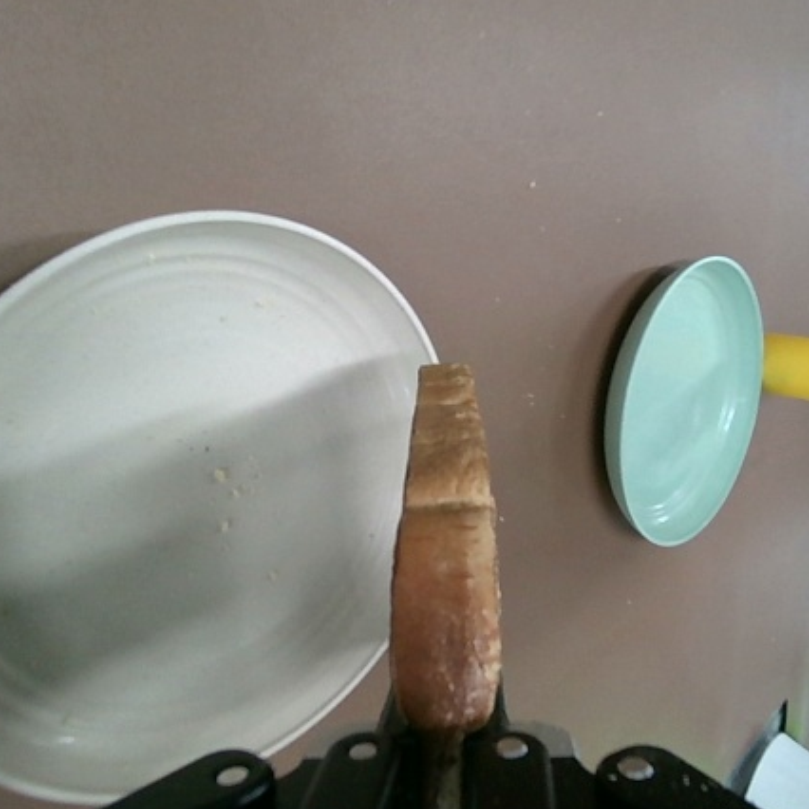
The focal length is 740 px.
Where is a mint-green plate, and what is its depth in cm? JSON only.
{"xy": [690, 359], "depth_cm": 52.9}
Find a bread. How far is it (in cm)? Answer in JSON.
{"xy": [445, 648], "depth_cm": 11.6}
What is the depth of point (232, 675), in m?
0.28
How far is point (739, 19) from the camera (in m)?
0.51
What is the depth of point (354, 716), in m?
0.34
